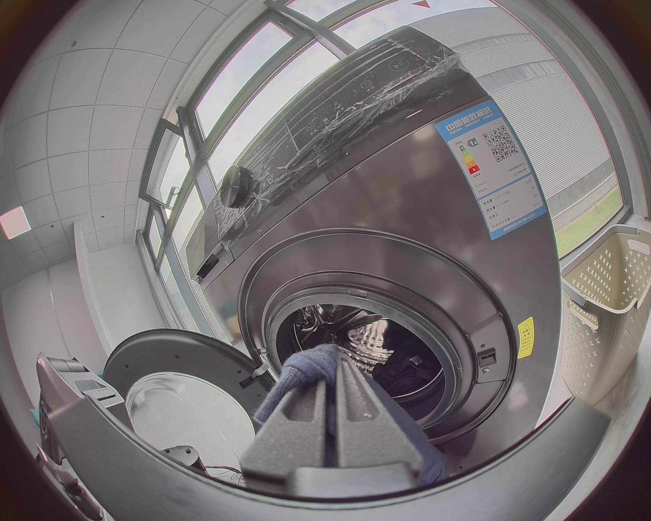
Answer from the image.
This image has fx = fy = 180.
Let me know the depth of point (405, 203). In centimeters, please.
That's 14.5 cm.
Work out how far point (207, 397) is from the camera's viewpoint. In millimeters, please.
The camera is 247 mm from point (207, 397).
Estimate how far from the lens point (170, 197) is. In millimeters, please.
It's 1657 mm away.
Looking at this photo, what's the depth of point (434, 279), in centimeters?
Estimated at 15.5 cm.
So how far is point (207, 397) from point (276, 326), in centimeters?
The distance is about 22.4 cm.
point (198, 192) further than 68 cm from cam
yes
